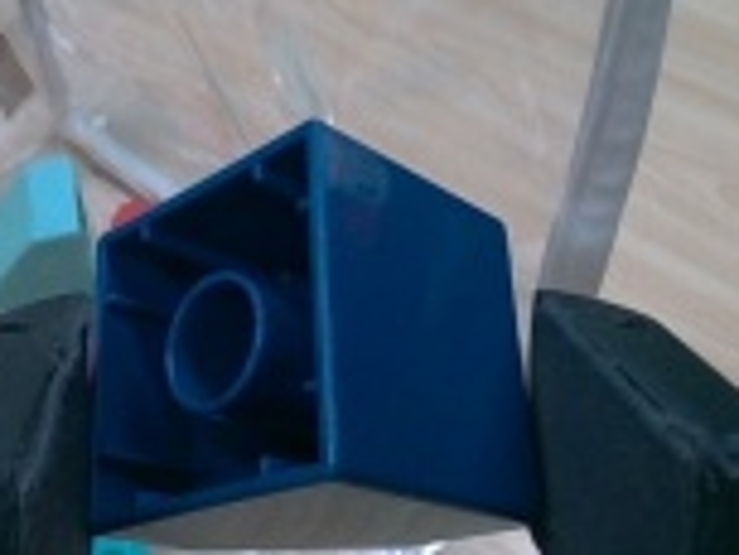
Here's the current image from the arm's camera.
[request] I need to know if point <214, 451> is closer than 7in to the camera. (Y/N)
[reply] Y
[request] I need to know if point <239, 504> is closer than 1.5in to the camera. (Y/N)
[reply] N
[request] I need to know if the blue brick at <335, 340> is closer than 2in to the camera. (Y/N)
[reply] N
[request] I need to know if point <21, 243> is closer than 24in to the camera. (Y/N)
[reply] Y
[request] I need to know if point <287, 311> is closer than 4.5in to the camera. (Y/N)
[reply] Y
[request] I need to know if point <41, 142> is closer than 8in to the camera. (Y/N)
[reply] N
